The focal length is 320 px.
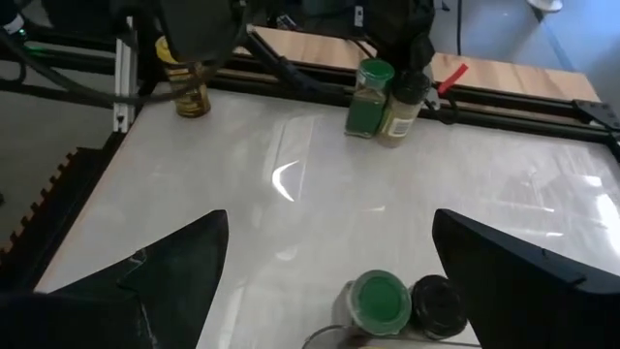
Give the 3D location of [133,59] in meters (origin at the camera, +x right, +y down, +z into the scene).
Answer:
(-0.238, -0.156, 0.428)

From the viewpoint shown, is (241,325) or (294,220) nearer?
(241,325)

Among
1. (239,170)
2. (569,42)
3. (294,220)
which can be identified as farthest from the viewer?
(569,42)

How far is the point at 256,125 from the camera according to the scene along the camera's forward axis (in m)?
0.46

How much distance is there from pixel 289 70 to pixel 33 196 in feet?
4.42

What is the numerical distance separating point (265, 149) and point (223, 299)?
20.0cm

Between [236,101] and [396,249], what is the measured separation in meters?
0.32

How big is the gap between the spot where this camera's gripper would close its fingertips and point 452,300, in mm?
180

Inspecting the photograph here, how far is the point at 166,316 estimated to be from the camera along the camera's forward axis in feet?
0.22

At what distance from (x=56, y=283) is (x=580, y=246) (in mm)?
602

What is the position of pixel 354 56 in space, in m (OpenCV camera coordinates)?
(0.084, -0.214, 0.574)

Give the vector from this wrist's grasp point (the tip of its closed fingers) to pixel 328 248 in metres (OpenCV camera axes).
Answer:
(0.014, 0.066, 0.255)

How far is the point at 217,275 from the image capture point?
0.311ft

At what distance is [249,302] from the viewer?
0.32 metres

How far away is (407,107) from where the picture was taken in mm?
398

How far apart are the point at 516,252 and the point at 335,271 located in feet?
0.95

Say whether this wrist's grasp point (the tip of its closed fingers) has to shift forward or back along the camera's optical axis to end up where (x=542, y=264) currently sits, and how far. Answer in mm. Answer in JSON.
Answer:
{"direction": "back", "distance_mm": 40}

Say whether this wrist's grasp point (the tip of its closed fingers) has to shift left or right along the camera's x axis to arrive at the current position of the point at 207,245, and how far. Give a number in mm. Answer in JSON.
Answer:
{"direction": "left", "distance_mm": 38}

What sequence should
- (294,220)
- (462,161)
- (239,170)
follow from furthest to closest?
(462,161), (239,170), (294,220)

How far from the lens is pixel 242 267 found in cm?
34.4

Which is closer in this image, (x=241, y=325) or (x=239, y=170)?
(x=241, y=325)

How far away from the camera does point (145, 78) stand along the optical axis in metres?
0.47

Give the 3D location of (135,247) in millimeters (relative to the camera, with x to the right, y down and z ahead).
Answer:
(-190, 80, 346)

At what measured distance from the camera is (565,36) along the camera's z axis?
240.8 cm

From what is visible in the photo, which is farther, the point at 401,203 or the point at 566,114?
the point at 566,114

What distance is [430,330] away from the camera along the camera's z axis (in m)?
0.23

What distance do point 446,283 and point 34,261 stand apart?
1.322ft
